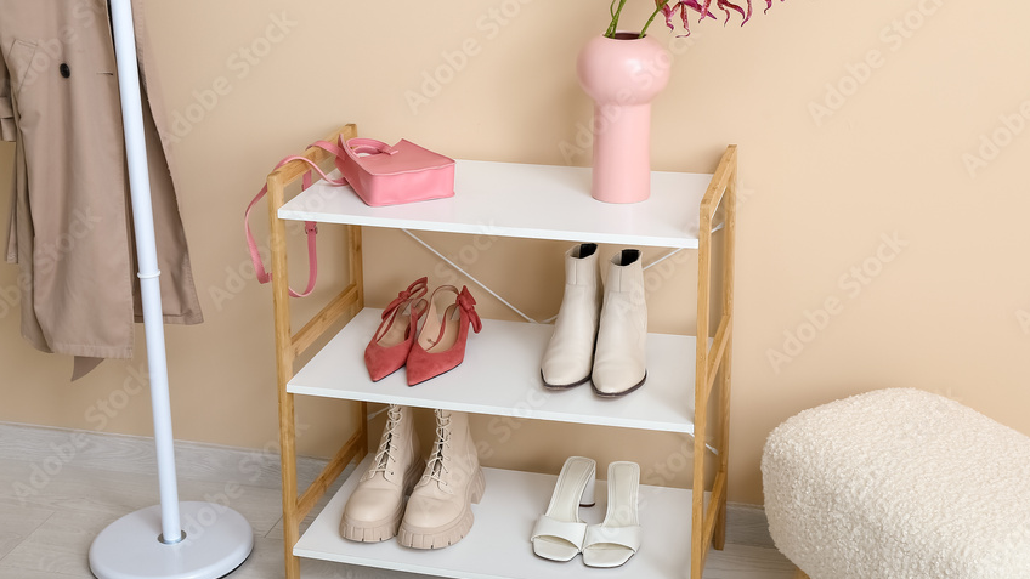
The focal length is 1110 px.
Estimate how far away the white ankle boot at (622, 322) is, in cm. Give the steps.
Edge pixels: (621, 250), (617, 396)
True size across the line of sight ≈ 26.0 cm
Size in the image = √((621 − 617)² + (396 − 250)²) = 146 px
Depth = focal length × true size / size in the image = 1110 × 26.0 / 146 = 197.7 cm
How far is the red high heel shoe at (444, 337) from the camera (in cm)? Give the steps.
Edge pixels: (453, 286), (412, 385)
True size across the line of sight ≈ 20.1 cm
Size in the image = √((453 − 412)² + (385 − 286)²) = 107 px
Depth = focal length × true size / size in the image = 1110 × 20.1 / 107 = 208.5 cm
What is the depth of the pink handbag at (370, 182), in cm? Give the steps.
Edge pixels: (259, 282), (444, 155)
True size across the line of sight ≈ 38.8 cm
Size in the image = √((444 − 259)² + (282 − 155)²) = 224 px
Depth = focal length × true size / size in the image = 1110 × 38.8 / 224 = 192.3 cm
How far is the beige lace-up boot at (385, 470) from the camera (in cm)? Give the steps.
Edge pixels: (411, 408), (356, 542)
True size across the line of sight ≈ 27.6 cm
Size in the image = √((411 − 356)² + (542 − 408)²) = 145 px
Depth = focal length × true size / size in the image = 1110 × 27.6 / 145 = 211.3 cm
